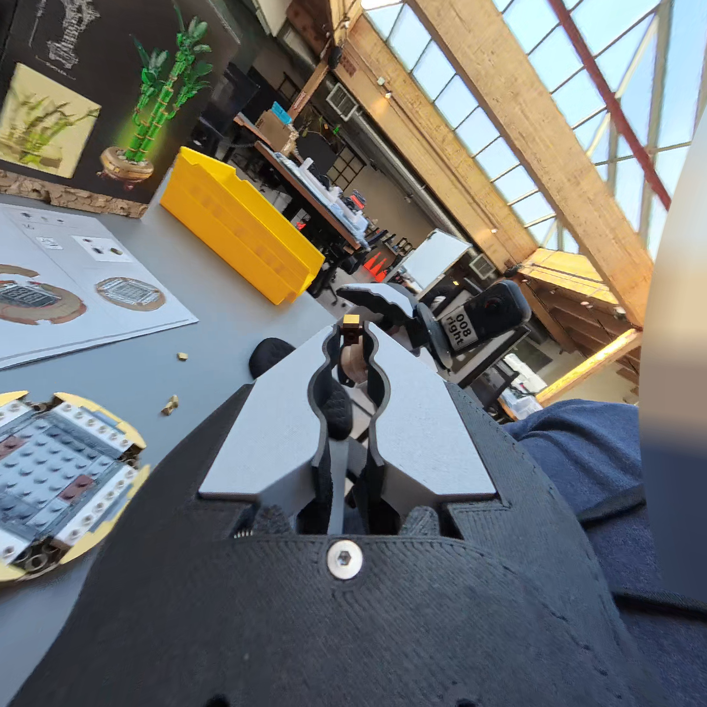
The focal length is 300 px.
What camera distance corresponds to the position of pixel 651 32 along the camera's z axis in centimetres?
411.8

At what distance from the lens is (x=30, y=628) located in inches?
5.35

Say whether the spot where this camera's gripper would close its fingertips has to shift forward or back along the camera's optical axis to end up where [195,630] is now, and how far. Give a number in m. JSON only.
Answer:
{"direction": "back", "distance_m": 0.110}

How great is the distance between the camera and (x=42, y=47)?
23.9cm

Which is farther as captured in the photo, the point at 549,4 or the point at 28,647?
the point at 549,4

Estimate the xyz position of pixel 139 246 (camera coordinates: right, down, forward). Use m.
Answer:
(-0.282, -0.141, 0.392)

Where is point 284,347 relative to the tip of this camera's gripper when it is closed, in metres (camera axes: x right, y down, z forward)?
(-0.105, 0.005, 0.302)

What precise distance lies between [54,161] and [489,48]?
4.860 meters

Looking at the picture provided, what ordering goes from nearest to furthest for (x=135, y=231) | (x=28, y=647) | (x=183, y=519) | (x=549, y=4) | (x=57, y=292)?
1. (x=183, y=519)
2. (x=28, y=647)
3. (x=57, y=292)
4. (x=135, y=231)
5. (x=549, y=4)

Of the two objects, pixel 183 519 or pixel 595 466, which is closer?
pixel 183 519

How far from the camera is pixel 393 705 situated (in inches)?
1.45

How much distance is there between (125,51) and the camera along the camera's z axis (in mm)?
280

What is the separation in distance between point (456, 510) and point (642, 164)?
5771 millimetres

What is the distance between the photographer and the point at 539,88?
3.512 meters

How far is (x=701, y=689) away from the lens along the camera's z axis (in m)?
0.146

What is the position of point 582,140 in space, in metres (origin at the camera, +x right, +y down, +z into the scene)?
(3.775, -3.508, 4.885)

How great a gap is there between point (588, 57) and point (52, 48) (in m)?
5.295

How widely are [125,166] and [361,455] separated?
0.543 metres

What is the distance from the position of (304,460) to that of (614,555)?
0.264 metres

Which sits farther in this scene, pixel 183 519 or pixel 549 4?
pixel 549 4

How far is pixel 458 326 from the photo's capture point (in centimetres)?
30.8

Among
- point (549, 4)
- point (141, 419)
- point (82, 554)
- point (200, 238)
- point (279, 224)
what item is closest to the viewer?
point (82, 554)

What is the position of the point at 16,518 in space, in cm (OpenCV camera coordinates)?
(-16.3, 8.0, 14.4)

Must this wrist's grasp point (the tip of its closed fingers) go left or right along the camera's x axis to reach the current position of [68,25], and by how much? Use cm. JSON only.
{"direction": "left", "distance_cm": 23.1}

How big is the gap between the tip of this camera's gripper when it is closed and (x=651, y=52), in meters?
7.208

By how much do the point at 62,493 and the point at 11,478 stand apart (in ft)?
0.074

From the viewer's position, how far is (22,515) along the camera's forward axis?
0.477 feet
